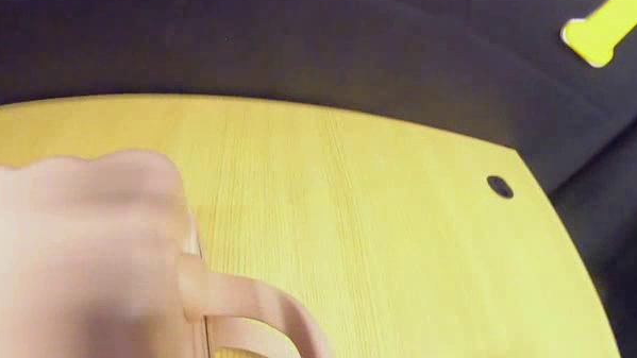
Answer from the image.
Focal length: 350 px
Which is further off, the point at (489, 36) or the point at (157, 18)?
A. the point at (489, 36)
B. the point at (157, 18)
A
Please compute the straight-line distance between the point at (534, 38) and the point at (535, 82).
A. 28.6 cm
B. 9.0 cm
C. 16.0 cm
B
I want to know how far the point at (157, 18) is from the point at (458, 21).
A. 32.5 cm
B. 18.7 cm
A
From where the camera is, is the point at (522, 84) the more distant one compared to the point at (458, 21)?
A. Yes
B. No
A
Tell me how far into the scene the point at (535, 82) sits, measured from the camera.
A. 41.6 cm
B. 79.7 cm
A
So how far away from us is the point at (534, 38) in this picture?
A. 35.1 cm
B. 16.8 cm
A
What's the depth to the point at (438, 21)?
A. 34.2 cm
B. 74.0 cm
A
